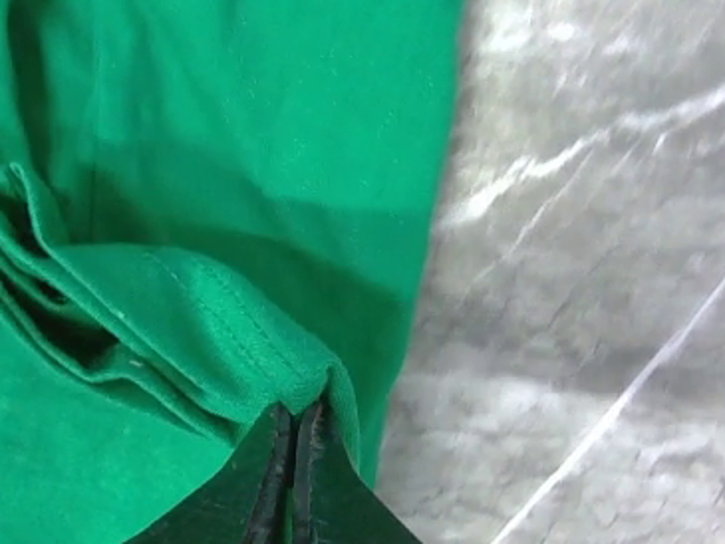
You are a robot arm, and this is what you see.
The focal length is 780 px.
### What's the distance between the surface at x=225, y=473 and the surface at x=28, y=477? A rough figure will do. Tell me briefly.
Just about 111 millimetres.

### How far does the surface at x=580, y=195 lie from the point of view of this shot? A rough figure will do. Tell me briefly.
Maybe 183 millimetres.

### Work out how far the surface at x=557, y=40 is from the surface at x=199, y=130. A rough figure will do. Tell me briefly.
81 millimetres

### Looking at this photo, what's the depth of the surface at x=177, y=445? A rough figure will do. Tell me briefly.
Around 177 millimetres.

